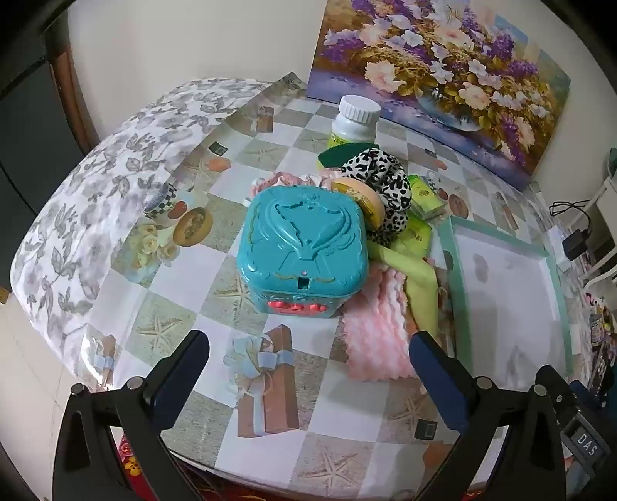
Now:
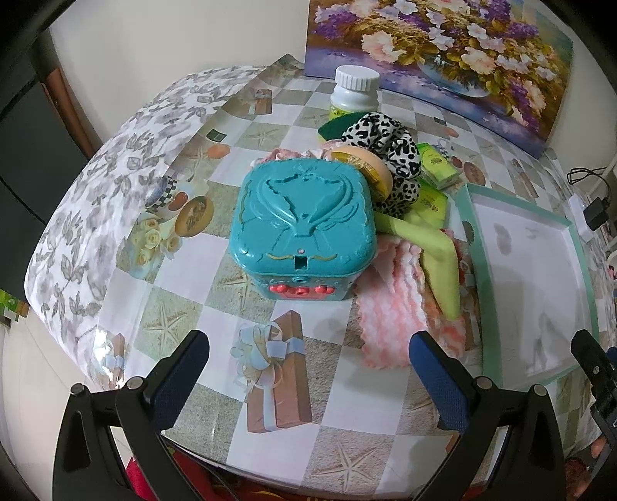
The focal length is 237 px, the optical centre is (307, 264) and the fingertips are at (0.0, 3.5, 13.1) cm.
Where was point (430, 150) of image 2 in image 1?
[418, 181]
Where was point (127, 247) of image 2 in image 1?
[123, 249]
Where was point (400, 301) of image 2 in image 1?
[383, 321]
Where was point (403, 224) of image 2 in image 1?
[391, 253]
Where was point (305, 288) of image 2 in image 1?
[300, 305]
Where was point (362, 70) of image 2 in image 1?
[365, 102]
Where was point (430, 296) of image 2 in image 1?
[411, 318]
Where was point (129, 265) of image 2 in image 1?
[125, 268]
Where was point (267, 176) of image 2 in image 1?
[275, 200]
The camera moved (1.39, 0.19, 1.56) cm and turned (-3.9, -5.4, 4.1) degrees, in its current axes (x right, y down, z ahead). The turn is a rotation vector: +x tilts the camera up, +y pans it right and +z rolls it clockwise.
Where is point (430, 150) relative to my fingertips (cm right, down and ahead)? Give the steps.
Match in image 1: (418, 181)
Lens distortion: too large to triangulate
Depth by eye ≈ 24.7 cm
Right of the camera ≈ 15.6 cm
Down from the camera ≈ -14.6 cm
Offset = (right, down, depth) - fingertips = (15.6, -14.6, 24.7) - (0.0, 3.5, 13.1) = (15.6, -18.1, 11.6) cm
Between the fingers? no
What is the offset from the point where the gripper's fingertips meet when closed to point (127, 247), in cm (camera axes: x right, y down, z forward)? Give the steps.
Match in image 1: (123, 249)
Lens distortion: noticeable, but triangulation still works here
Corrected for the turn = (123, 249) rotated by (3.9, 5.4, -4.1) degrees = (155, 246)
Parallax in x = 155 - 127 = 28 px
Pixels from centre = 155 - 307 = -152 px
Depth = (focal length × move right - pixels from centre × move ahead) / parallax = (237 × 1.39 - (-152) × 1.56) / 28 = (329.43 - (-237.12)) / 28 = 566.55 / 28 = 20.2 cm
Right of the camera ≈ -19.5 cm
Down from the camera ≈ -1.9 cm
Offset = (right, down, depth) - fingertips = (-19.5, -1.9, 20.2) - (0.0, 3.5, 13.1) = (-19.5, -5.4, 7.1) cm
Between the fingers? no
